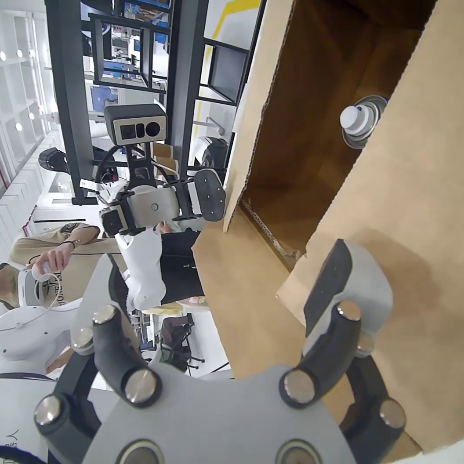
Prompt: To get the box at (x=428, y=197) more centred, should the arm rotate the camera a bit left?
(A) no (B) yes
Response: (A)

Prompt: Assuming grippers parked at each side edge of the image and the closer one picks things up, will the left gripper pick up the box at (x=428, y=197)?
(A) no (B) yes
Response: (A)

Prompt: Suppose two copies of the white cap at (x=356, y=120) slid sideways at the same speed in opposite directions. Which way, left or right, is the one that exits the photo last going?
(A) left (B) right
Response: (A)

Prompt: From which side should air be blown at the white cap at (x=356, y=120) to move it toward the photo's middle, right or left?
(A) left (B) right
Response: (B)

